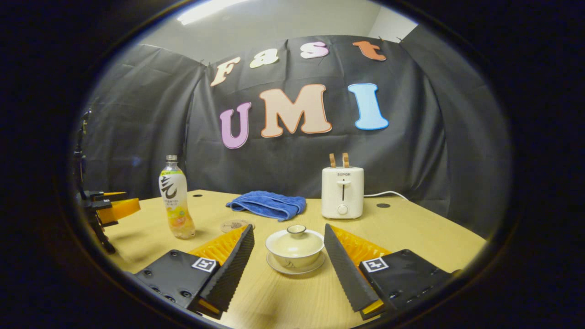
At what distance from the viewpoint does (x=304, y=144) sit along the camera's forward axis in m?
0.762

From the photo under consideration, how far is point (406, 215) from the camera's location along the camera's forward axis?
361 mm

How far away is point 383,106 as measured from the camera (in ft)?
2.021

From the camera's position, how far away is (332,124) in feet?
2.381

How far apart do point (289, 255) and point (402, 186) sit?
2.246 ft

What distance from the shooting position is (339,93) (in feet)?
2.338

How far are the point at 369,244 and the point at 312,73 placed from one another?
3.287 ft

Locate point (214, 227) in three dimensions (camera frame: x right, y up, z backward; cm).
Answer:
(-22.1, -19.0, -33.9)

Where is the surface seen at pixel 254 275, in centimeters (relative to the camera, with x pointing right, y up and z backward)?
(-6.1, -19.3, -16.9)

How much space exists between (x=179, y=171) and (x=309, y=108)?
711 millimetres

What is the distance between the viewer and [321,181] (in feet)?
2.503

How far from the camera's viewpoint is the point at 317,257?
0.617 feet

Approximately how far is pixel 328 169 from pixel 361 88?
0.628 meters

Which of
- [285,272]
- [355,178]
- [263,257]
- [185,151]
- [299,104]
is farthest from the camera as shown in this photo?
[185,151]

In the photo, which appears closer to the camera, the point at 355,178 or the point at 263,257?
the point at 263,257

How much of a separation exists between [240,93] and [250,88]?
77 mm

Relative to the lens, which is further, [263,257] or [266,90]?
[266,90]

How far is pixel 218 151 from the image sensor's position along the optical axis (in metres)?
0.869

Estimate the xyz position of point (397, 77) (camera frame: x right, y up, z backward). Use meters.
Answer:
(0.632, 0.620, -0.564)

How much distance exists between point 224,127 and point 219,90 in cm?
41.8

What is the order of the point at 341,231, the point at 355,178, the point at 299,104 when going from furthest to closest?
1. the point at 299,104
2. the point at 355,178
3. the point at 341,231

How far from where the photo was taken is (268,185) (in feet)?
2.673

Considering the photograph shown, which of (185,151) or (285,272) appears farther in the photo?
(185,151)
